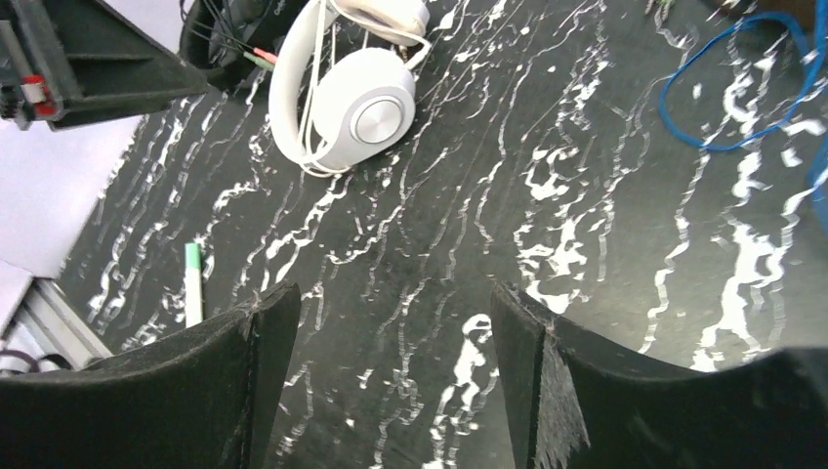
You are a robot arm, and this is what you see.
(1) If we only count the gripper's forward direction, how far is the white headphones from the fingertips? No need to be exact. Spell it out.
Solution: Two hundred eleven millimetres.
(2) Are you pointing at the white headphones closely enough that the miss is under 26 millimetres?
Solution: No.
